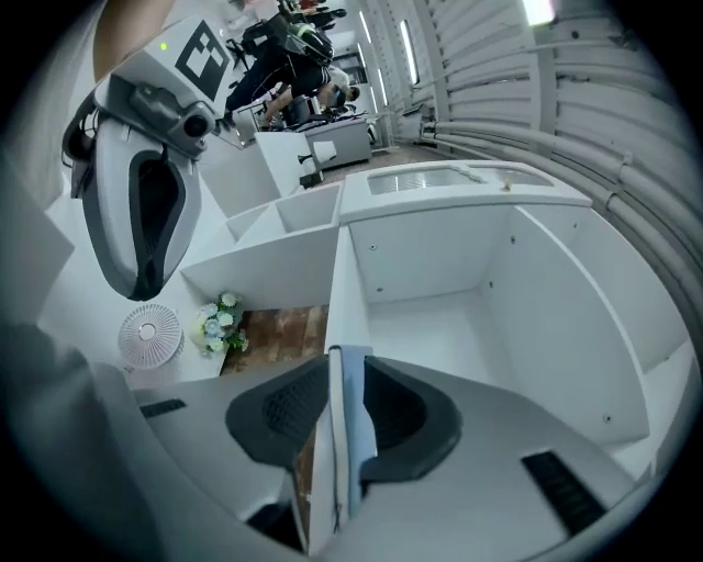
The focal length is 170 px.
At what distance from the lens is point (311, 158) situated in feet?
4.778

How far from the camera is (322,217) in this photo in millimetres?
525

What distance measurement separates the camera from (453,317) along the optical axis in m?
0.355

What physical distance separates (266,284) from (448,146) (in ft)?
9.150

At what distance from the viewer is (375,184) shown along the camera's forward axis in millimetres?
351

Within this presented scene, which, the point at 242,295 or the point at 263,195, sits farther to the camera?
the point at 263,195

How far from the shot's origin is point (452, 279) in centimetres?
35.8

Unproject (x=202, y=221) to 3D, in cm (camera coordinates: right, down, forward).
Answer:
(-51.3, -19.6, 44.9)

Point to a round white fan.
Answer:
(151,333)

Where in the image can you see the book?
(353,401)

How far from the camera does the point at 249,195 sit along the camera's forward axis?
1059 millimetres

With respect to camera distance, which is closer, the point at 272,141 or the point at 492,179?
the point at 492,179

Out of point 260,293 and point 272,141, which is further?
point 272,141

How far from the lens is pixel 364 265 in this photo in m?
0.332

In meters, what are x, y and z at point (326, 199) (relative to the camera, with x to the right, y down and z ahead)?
(-0.072, -0.243, 0.484)

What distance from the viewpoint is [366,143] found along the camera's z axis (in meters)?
1.847

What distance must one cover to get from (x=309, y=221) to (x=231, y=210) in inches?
43.44

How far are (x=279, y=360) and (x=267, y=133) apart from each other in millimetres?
1392

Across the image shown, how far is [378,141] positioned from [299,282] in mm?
3171
